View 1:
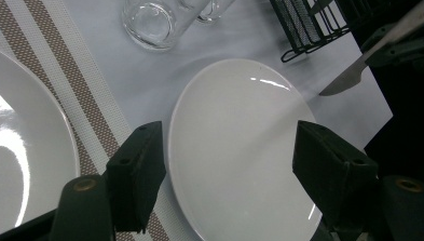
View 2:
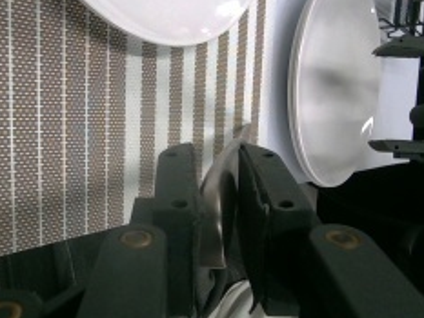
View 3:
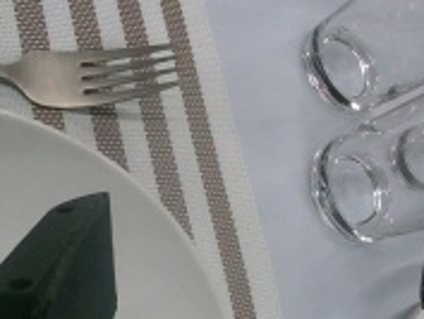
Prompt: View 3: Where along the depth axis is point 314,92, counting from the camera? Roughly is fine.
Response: 12 inches

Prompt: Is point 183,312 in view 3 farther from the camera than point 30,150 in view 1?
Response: yes

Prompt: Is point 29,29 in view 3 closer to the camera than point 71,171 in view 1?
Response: no

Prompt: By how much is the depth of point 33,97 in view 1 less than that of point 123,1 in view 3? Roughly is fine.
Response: 3 inches

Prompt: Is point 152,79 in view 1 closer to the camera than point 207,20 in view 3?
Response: yes

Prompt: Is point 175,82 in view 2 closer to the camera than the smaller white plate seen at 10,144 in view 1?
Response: no

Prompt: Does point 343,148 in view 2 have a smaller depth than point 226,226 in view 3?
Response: no

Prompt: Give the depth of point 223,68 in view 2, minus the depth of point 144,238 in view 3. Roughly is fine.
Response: 3 inches

